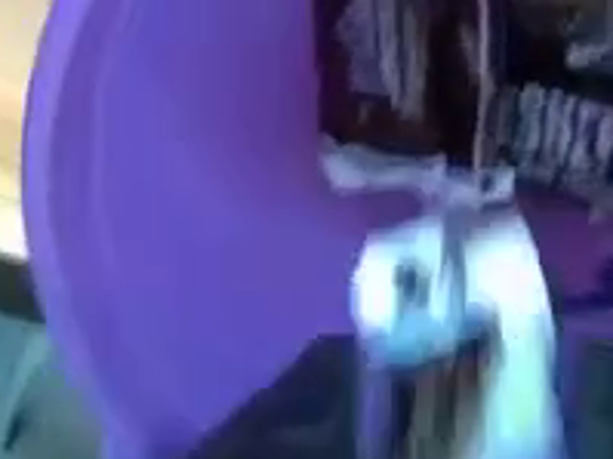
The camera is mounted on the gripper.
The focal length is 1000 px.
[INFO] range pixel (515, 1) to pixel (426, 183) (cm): 4.1
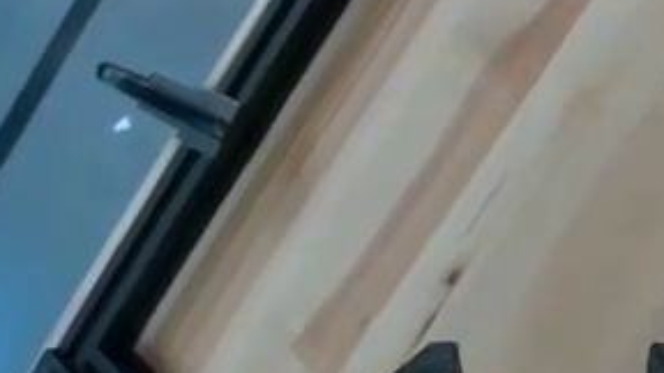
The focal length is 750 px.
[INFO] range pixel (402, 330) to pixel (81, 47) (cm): 164.3
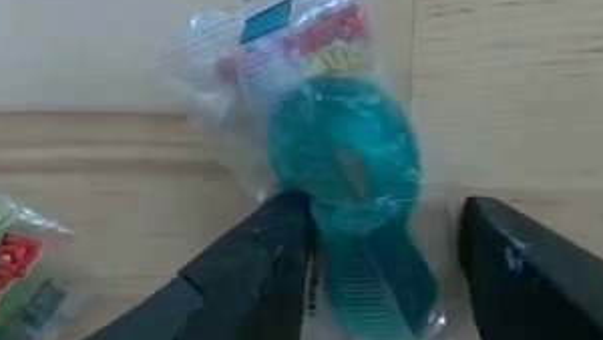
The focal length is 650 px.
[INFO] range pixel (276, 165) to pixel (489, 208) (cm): 3.4
